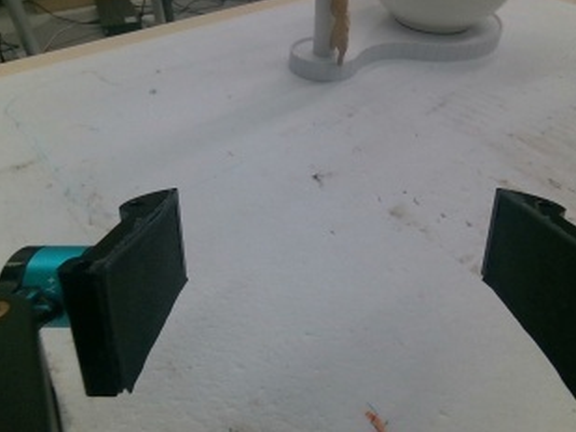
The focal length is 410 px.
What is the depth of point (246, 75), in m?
0.34
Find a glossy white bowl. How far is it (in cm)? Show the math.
Position in the image: (438, 8)
Opposite edges: (386, 9), (498, 9)
Size in the image = 498 - 386 = 112 px
True size ≈ 9.6 cm
Distance = focal length · true size / size in the image = 410 · 9.6 / 112 = 35.1 cm
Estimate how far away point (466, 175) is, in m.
0.25
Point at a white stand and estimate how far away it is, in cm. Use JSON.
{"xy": [384, 40], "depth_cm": 36.5}
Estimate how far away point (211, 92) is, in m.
0.31
